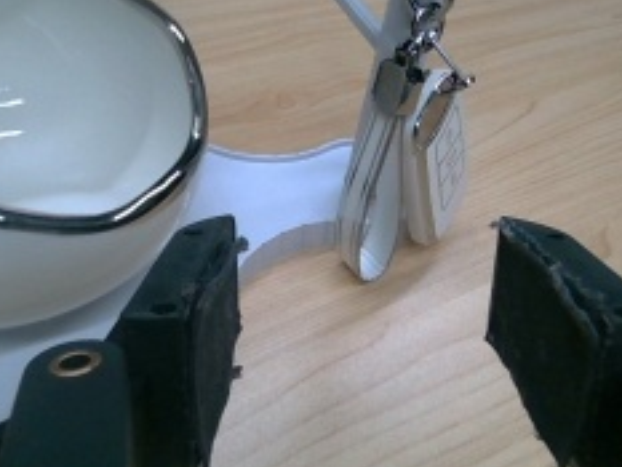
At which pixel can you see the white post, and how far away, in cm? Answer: (377,174), 22.0 centimetres
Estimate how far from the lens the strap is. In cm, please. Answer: The strap sits 22.1 centimetres from the camera.
